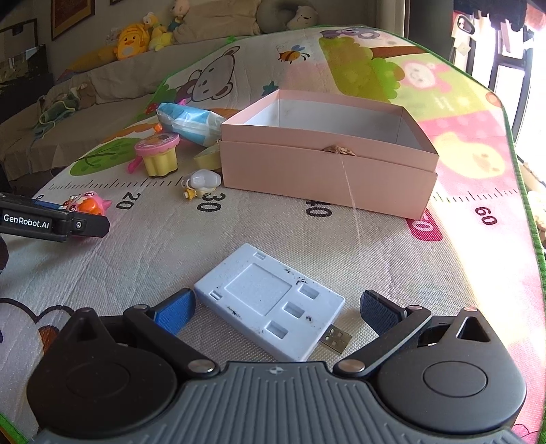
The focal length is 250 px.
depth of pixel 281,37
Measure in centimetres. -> 57.3 cm
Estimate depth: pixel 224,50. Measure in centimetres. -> 65.9 cm
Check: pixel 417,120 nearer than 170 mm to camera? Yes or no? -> no
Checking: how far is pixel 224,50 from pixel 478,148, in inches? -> 30.0 in
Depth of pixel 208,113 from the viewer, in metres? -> 0.294 m
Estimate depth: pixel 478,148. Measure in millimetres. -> 296 mm
